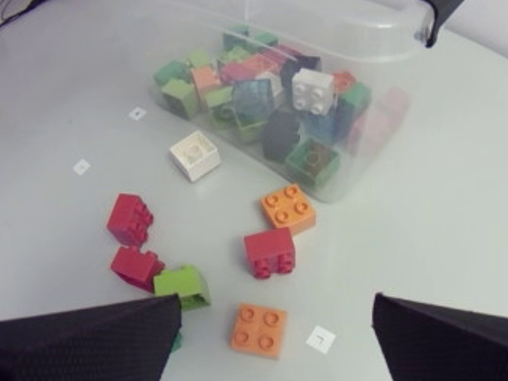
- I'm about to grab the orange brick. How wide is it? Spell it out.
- three centimetres
